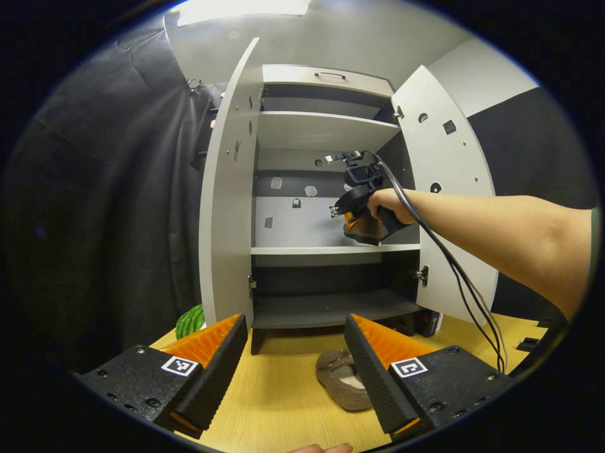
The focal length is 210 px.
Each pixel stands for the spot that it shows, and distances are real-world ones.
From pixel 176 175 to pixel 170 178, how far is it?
0.04 meters

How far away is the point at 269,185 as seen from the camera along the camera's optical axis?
28.40 inches

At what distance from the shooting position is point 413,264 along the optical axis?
0.51 metres

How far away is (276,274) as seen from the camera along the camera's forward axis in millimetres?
666

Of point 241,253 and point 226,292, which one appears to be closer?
point 226,292

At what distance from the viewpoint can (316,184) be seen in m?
0.74

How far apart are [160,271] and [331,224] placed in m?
0.69

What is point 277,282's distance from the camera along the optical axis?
0.67 meters

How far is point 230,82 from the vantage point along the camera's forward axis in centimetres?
22.3

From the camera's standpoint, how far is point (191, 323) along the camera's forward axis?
41.3 cm

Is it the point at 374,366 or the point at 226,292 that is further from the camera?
the point at 226,292

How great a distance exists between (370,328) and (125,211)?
0.73 m

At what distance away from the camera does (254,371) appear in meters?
0.33

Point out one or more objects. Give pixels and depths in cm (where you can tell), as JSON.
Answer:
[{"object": "black cable", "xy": [462, 277]}, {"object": "wooden table", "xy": [279, 402]}, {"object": "cabinet", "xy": [329, 125], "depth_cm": 57.5}]

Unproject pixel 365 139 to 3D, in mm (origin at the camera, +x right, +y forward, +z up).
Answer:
(231, 649, 362)

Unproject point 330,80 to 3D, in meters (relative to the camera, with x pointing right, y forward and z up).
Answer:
(0.101, 0.516, 0.577)

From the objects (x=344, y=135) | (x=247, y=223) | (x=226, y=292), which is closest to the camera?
(x=226, y=292)

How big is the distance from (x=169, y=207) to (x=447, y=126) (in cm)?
99.0
